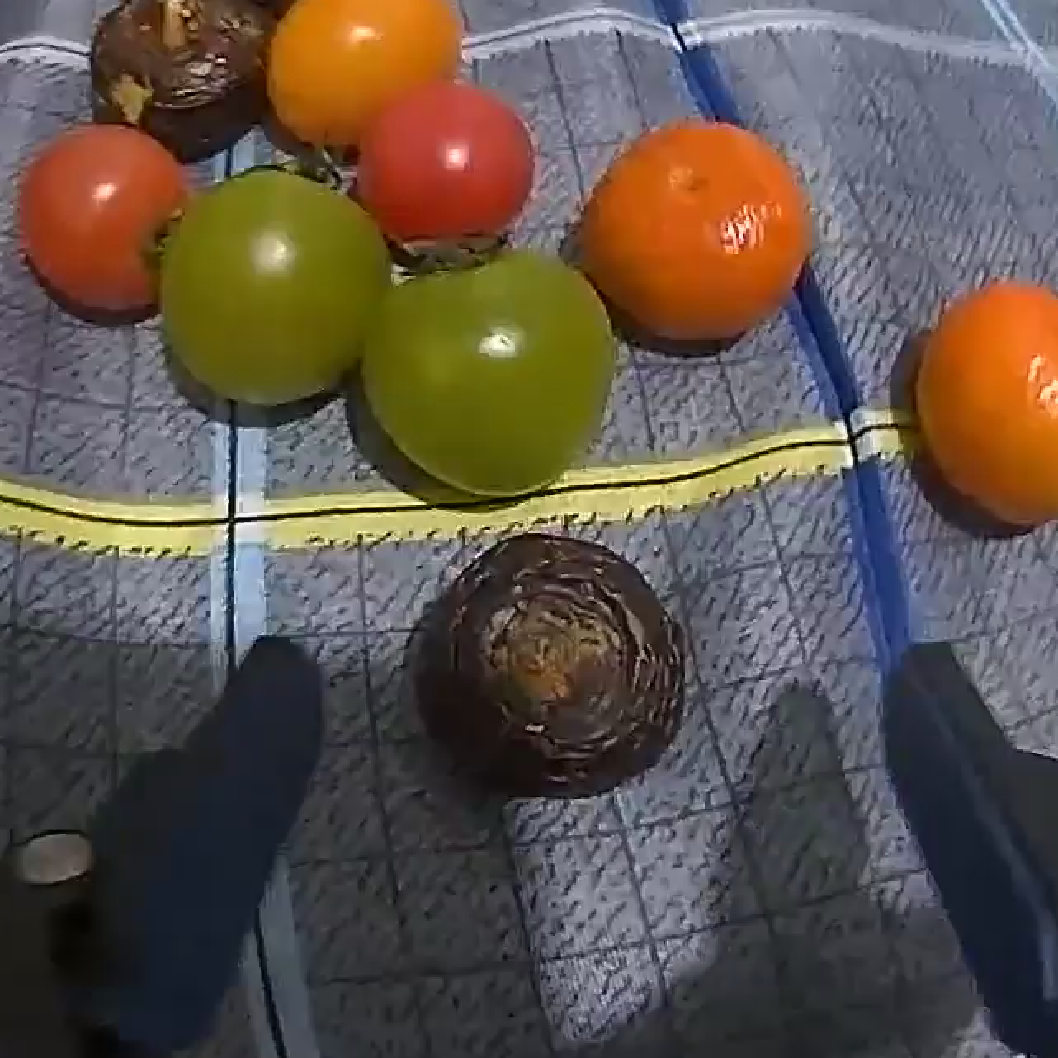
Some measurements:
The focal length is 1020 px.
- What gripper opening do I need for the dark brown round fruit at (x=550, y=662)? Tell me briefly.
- About 35mm.
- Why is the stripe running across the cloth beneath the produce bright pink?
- It's yellow, not pink.
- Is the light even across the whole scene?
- No, shadows darken the lower part.
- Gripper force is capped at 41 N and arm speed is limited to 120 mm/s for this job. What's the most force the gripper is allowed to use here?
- The gripper force is capped at 41 N.
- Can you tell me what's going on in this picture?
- Two dark gripper fingers reach over a grey cloth with coloured stripes, where round red, orange, green and dark brown produce is laid out.
